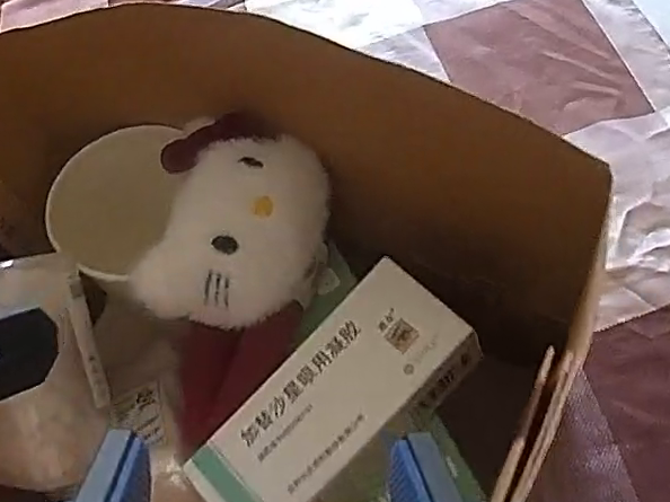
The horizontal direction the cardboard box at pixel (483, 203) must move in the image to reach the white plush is left.
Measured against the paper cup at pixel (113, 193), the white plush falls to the right in the image.
